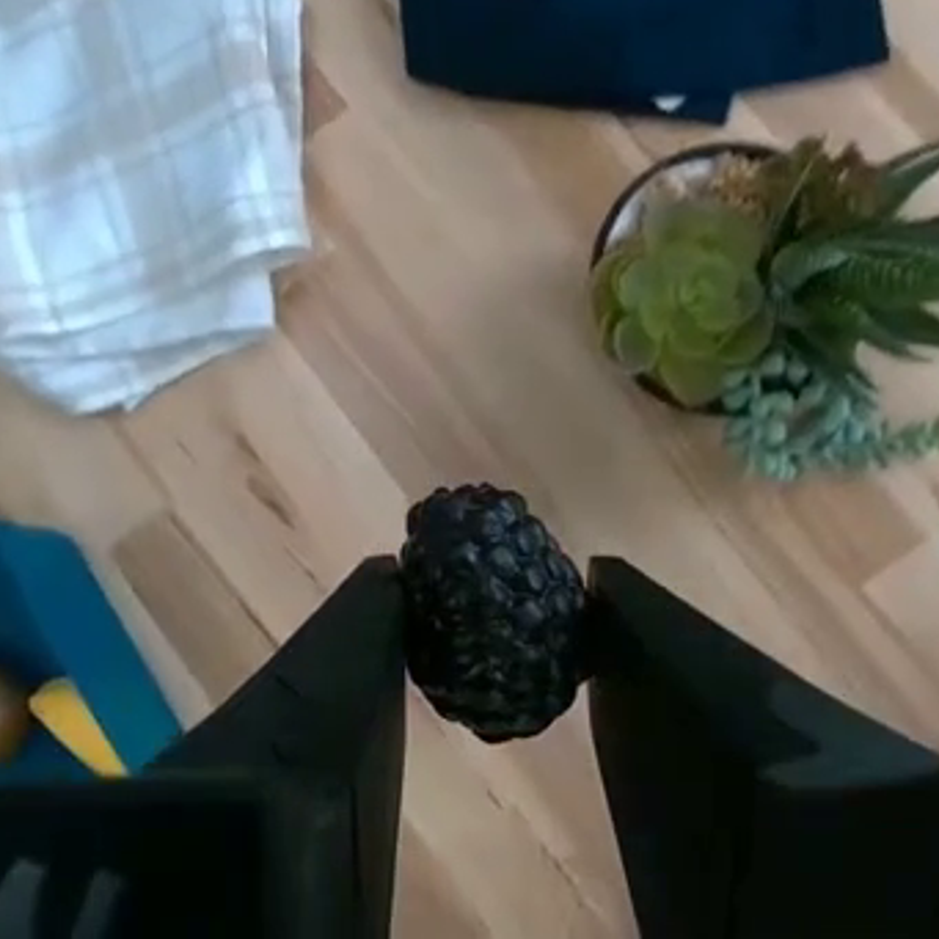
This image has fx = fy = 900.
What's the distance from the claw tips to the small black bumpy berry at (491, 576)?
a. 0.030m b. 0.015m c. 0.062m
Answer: b
